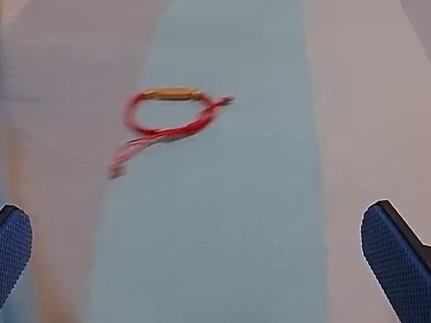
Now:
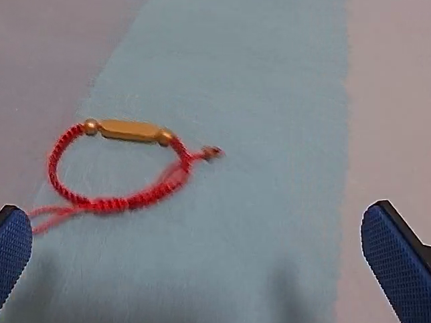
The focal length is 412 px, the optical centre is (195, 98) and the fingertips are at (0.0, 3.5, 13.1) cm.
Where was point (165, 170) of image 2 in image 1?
[200, 112]
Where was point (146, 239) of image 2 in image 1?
[193, 156]
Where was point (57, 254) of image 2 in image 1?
[137, 173]
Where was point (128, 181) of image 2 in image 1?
[180, 120]
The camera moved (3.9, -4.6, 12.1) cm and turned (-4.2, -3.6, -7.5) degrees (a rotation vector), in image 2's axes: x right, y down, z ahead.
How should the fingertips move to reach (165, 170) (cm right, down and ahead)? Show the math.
Same point in image 1: (200, 112)
Lens distortion: small
Without the rotation = (200, 112) rotated by (4.2, 3.6, 7.5) degrees = (226, 84)
Parallax in y = 84 - 170 = -86 px
Pixels from centre = 84 - 98 = -14 px
Depth = (focal length * move down - pixels from centre * move ahead) / parallax = (412 * (-4.6) - (-14) * 12.1) / (-86) = (-1895.2 - (-169.4)) / (-86) = -1725.8 / (-86) = 20.1 cm
Right of the camera = (x - centre x) * depth / focal length = (165 - 195) * 20.1 / 412 = -1.5 cm
Down from the camera = (y - centre y) * depth / focal length = (170 - 98) * 20.1 / 412 = 3.5 cm
Offset = (right, down, depth) - fingertips = (-1.5, 3.5, 20.1) - (0.0, 3.5, 13.1) = (-1.5, 0.0, 7.0) cm
Between the fingers? no
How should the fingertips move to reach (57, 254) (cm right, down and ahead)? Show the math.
Same point in image 1: (137, 173)
Lens distortion: too large to triangulate
Depth: about 16.7 cm
Right of the camera: about -6.1 cm
Down from the camera: about 7.0 cm
Offset = (right, down, depth) - fingertips = (-6.1, 7.0, 16.7) - (0.0, 3.5, 13.1) = (-6.1, 3.5, 3.6) cm
Between the fingers? no
